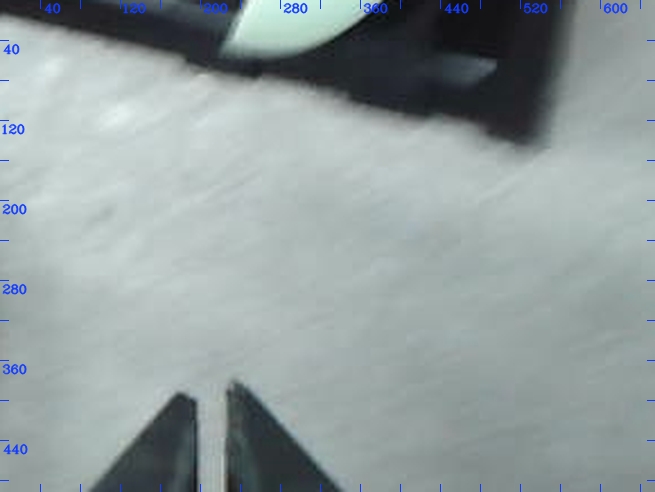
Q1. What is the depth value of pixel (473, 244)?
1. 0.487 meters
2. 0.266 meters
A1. 2. 0.266 meters

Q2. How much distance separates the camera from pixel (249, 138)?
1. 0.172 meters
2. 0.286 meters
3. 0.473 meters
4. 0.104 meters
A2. 2. 0.286 meters

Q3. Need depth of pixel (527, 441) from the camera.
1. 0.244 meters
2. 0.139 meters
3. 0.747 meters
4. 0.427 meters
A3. 1. 0.244 meters

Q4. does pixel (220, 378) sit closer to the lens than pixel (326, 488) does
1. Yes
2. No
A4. 2. No

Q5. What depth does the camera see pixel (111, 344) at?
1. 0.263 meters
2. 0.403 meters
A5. 1. 0.263 meters

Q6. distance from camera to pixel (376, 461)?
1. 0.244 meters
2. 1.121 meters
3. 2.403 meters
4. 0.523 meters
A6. 1. 0.244 meters

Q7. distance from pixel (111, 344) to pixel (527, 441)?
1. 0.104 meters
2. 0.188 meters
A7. 1. 0.104 meters

